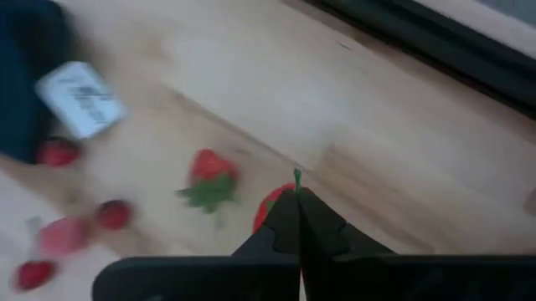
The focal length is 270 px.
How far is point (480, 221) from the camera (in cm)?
16.3
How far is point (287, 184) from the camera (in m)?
0.182
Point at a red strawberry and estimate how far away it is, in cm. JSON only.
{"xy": [114, 210], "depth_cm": 18.8}
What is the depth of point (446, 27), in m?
0.148
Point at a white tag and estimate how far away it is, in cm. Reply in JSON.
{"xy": [73, 91], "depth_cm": 19.3}
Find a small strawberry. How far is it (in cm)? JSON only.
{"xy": [59, 151], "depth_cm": 18.9}
